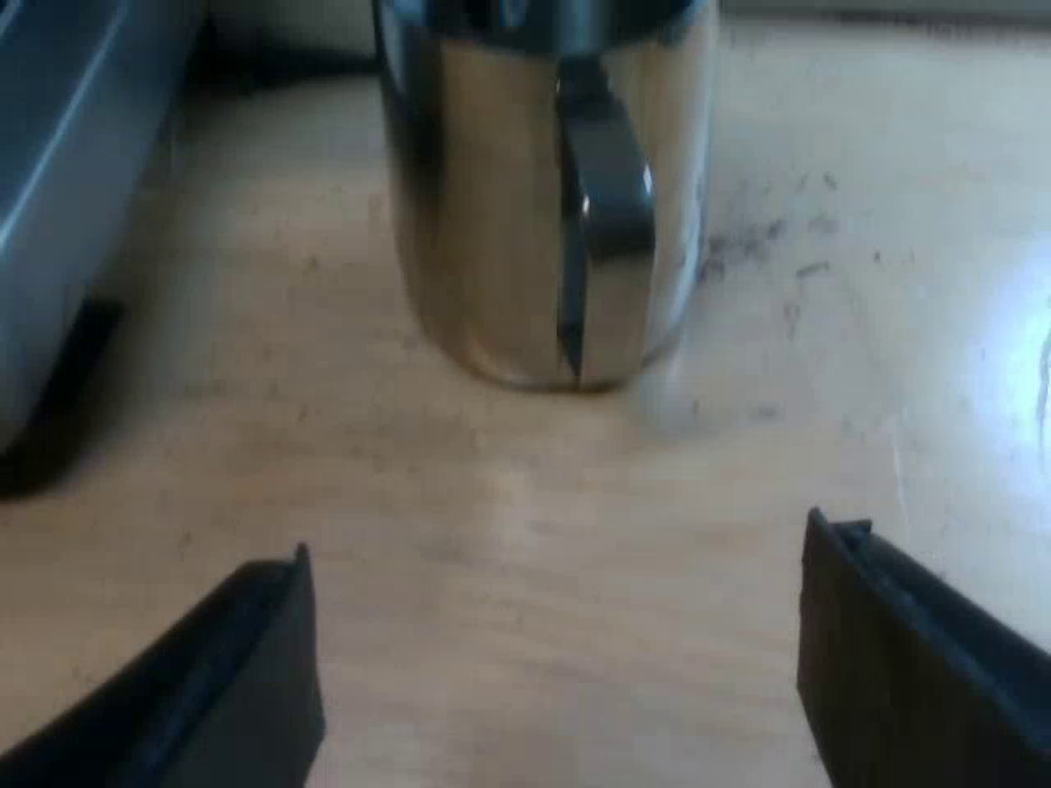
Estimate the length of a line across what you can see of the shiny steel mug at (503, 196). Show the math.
Physical size ≈ 7.2 cm
Endpoints: (394, 196), (705, 196)
Apparent size = 705 − 394 = 311 px
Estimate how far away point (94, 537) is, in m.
0.23
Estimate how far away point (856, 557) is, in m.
0.10
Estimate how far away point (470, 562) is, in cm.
22.6
